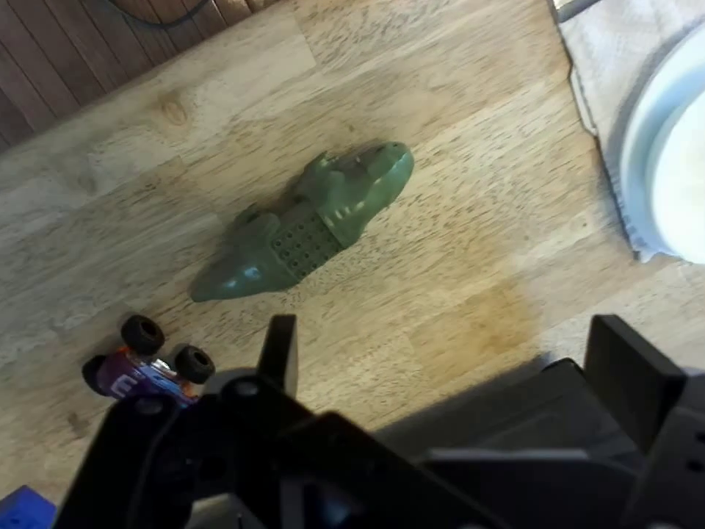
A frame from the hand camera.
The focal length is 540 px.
How far away does the purple toy truck at (145, 373) sit from the point where this was shot in cm?
33.4 centimetres or so.
Compute the depth of the spot at (630, 276) in camera coordinates. (in cm)
42.9 centimetres.
Camera-wise, the spot at (453, 256) or the spot at (308, 111), which is closer?
It's the spot at (308, 111).
Need depth of the spot at (701, 256) from the camera. (in cm)
Roughly 38.0 centimetres from the viewpoint.
What distance is there between the purple toy truck at (145, 373) and the spot at (113, 211) in cm?
Somewhere around 10.2 centimetres.
Work out how far the spot at (113, 211) is from the camera's viewpoint. (in cm)
Maybe 32.3 centimetres.
Quick one: depth of the spot at (176, 194) in cm?
It's about 32.7 centimetres away.
Give an estimate of the distance between the spot at (453, 256) and the spot at (26, 361). (in cm)
About 29.8 centimetres.
